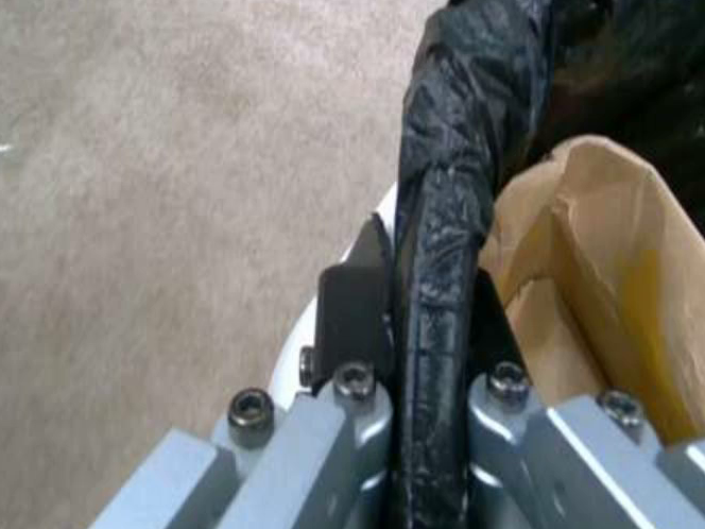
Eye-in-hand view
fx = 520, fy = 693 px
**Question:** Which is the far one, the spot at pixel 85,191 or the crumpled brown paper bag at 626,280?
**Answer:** The spot at pixel 85,191

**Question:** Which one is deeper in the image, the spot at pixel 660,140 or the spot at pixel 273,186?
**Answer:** The spot at pixel 273,186

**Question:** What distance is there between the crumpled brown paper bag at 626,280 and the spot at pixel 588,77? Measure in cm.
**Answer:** 4.8 centimetres

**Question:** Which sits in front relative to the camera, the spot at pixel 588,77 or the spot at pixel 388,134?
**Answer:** The spot at pixel 588,77

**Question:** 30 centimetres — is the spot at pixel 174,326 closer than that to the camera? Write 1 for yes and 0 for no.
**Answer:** 0

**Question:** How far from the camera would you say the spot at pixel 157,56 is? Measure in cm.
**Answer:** 64.4 centimetres

